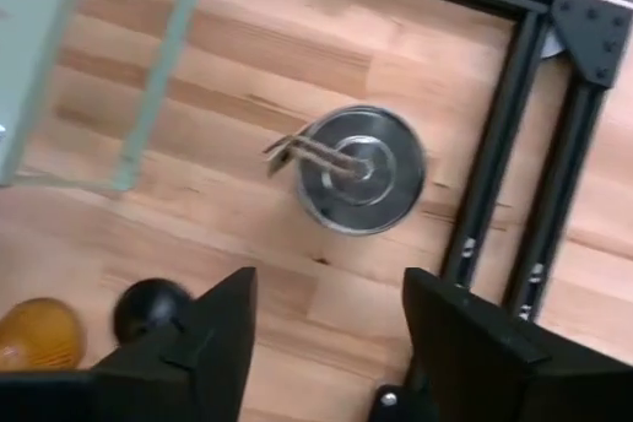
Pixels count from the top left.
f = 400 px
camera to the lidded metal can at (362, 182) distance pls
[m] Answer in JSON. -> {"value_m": 0.234}
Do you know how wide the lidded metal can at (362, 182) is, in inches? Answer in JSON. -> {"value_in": 3.0}
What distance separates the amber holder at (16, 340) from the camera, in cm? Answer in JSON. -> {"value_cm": 28.4}
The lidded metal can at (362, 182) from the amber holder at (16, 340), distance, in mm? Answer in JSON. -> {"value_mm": 269}
